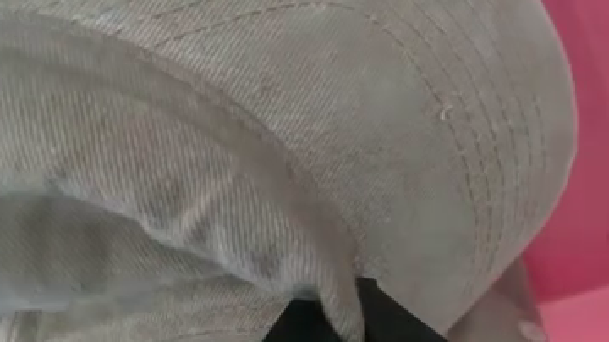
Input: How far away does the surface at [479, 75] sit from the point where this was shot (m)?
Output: Close to 0.139 m.
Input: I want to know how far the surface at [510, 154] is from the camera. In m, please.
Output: About 0.143 m from the camera.
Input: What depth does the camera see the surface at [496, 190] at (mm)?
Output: Close to 143 mm.
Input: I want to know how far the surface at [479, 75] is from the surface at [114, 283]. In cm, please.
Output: About 10.1 cm.
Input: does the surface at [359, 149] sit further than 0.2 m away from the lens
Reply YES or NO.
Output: NO
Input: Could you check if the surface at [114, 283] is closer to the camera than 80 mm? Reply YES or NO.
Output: NO
